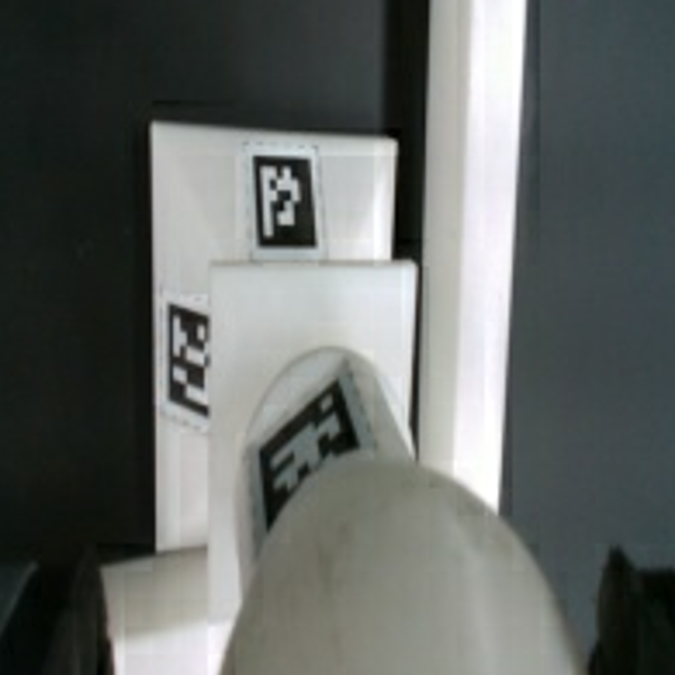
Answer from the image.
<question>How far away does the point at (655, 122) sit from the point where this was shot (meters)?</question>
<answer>Depth: 0.240 m.</answer>
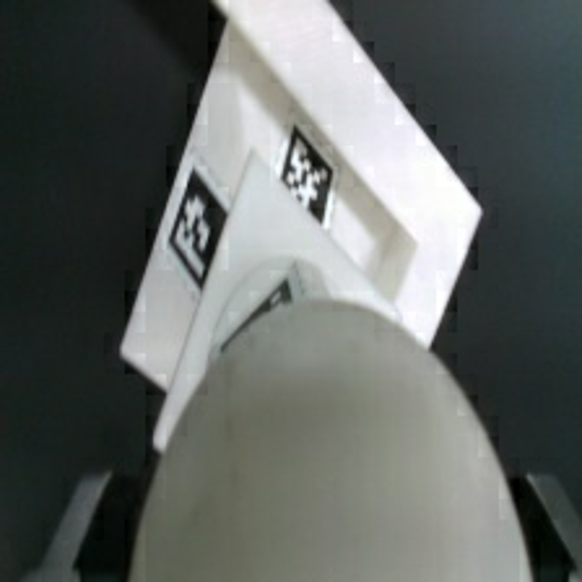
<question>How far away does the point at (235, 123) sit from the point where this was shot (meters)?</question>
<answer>Depth: 0.156 m.</answer>
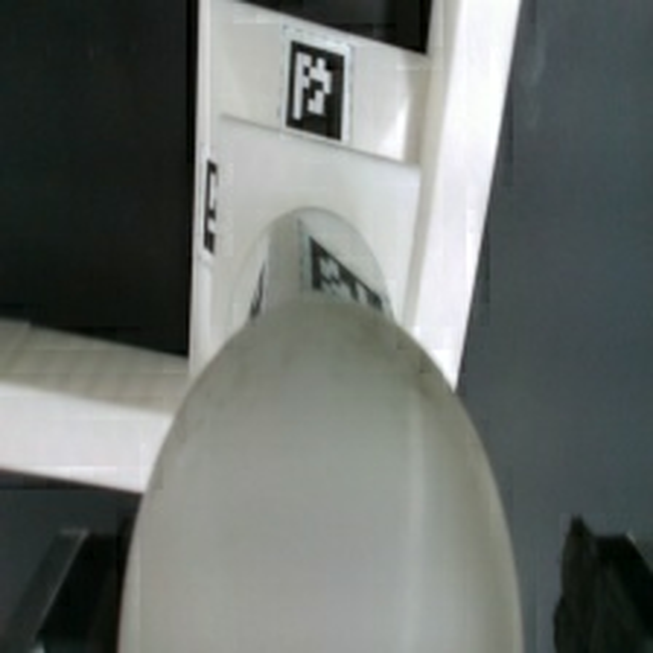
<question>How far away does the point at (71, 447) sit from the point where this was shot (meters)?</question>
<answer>Depth: 0.171 m.</answer>
